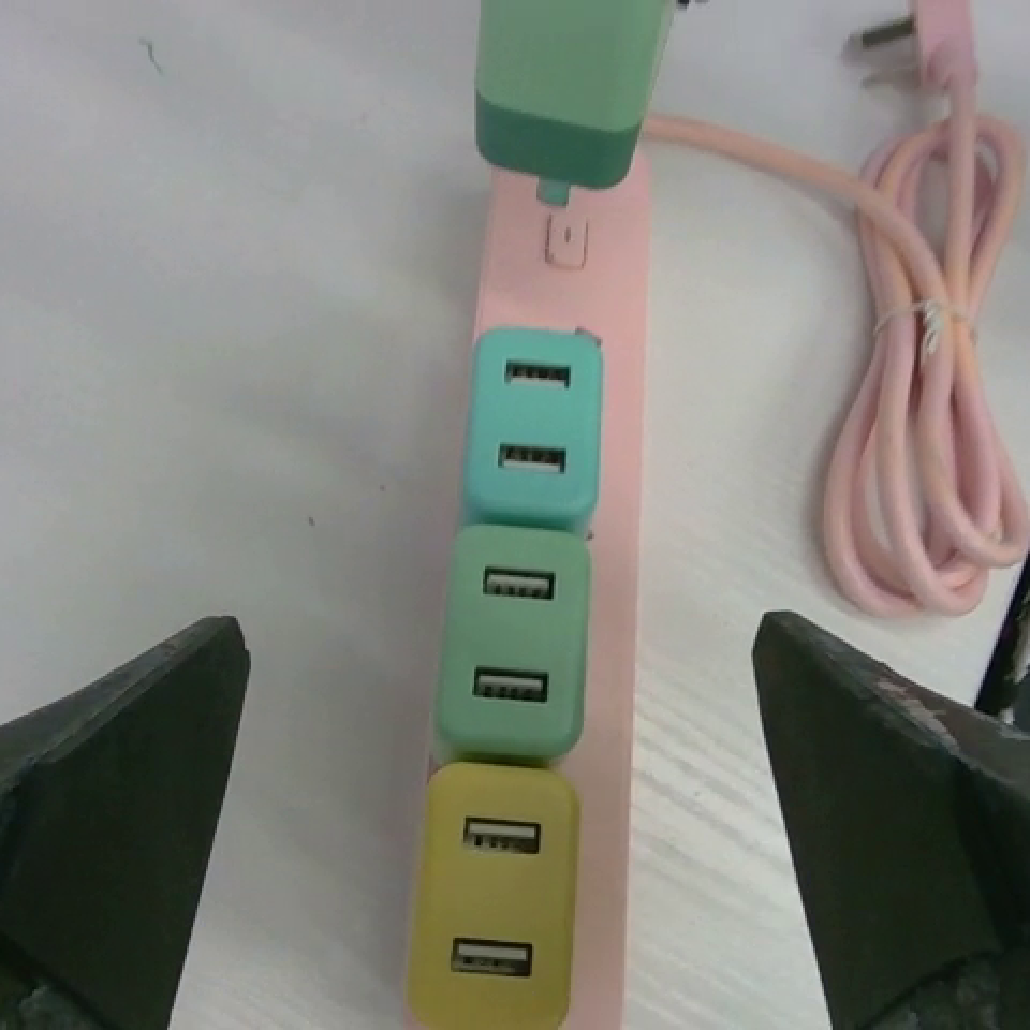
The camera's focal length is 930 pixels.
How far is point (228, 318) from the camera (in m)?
0.26
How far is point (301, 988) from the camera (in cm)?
20.0
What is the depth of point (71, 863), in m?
0.09
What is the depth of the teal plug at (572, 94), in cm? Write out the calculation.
Real size ~ 2.7 cm
Edge pixels: (477, 94), (649, 94)
Size in the image = 649 - 477 = 172 px
Depth = focal length * real size / size in the image = 930 * 2.7 / 172 = 14.6 cm
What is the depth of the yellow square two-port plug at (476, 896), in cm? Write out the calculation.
Real size ~ 2.4 cm
Edge pixels: (416, 893), (573, 902)
Size in the image = sqrt((573 - 416)**2 + (902 - 893)**2) = 157 px
Depth = focal length * real size / size in the image = 930 * 2.4 / 157 = 14.2 cm
